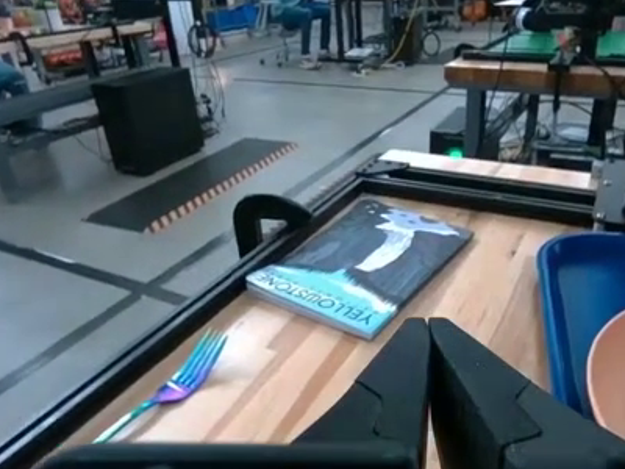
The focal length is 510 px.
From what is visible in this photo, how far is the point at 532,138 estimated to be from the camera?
6.990 ft

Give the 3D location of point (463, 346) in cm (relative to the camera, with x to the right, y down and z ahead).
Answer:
(2.7, 2.0, 8.6)

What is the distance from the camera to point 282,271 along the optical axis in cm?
51.5

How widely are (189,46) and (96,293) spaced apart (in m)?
2.618

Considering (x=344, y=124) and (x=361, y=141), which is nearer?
(x=361, y=141)

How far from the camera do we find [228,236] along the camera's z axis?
7.590 ft

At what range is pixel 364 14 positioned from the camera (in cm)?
529.5

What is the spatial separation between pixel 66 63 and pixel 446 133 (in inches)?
104.86

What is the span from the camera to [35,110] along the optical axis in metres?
3.060

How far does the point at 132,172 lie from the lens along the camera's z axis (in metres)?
3.134

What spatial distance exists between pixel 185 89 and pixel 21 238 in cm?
126.6

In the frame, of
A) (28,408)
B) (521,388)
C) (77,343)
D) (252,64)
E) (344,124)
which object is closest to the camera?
(521,388)

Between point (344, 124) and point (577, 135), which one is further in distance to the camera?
point (344, 124)

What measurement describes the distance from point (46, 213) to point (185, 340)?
8.602 ft

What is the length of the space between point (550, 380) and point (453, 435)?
323 millimetres

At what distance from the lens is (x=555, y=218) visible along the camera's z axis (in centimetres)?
56.7

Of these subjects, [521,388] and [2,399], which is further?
[2,399]

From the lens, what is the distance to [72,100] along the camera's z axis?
126.32 inches

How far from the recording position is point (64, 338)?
5.972 feet

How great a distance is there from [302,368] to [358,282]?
11.4 centimetres

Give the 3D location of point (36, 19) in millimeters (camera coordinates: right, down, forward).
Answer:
(-1560, -1229, 3187)

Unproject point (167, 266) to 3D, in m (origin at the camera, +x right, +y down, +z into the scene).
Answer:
(-0.577, 0.133, 2.157)

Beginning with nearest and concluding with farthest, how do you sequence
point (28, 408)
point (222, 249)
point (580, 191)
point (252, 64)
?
point (580, 191) < point (28, 408) < point (222, 249) < point (252, 64)
